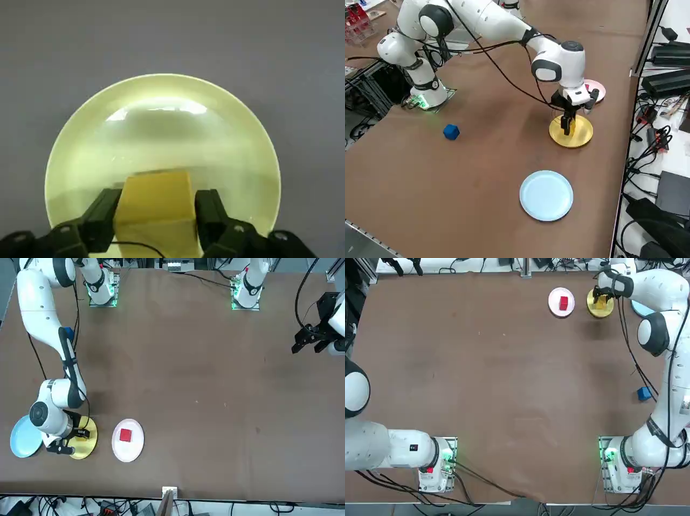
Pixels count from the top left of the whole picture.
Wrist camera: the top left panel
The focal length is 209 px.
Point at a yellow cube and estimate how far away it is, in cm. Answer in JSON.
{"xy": [155, 204], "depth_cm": 12.2}
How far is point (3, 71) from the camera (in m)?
0.172
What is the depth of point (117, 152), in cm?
17.6
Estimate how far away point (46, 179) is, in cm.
16.2
